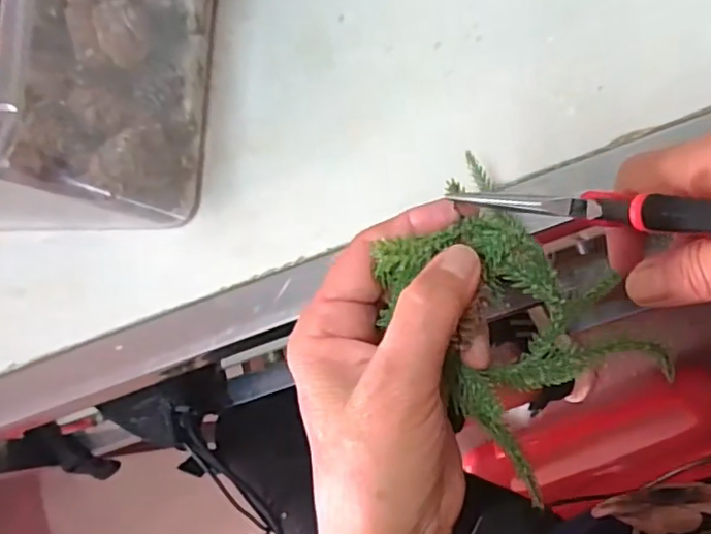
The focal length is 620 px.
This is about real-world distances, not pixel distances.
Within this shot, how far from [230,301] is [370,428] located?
6.99 inches

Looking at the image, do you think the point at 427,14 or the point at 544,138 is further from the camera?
the point at 427,14

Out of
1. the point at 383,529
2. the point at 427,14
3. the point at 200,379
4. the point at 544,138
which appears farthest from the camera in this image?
the point at 200,379

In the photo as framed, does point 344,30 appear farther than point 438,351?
Yes

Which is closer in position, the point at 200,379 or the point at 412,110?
the point at 412,110

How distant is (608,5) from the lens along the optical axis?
12.53 inches

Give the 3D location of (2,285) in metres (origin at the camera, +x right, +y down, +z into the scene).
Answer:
(-0.212, 0.013, 0.422)

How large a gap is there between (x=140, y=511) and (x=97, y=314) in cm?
101.4

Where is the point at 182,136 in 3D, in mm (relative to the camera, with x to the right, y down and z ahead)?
(-90, -69, 359)

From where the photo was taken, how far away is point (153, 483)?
1.292 m

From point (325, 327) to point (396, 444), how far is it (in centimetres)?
5.1

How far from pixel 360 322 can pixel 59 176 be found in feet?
0.572

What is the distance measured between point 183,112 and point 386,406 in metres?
0.230

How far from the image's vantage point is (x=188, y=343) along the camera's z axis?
36.2 cm

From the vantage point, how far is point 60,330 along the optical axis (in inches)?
16.37

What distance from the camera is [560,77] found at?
1.047 ft

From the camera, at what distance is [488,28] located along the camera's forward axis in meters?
0.337

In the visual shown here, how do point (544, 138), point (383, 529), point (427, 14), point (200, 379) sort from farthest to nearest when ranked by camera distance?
point (200, 379), point (427, 14), point (544, 138), point (383, 529)

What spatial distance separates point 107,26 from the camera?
32.0 cm

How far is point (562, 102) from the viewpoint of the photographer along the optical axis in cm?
31.6

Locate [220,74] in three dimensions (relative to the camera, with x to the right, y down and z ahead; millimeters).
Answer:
(-75, -110, 385)

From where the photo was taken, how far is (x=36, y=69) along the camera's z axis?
1.165 feet

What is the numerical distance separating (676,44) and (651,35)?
1.3 centimetres
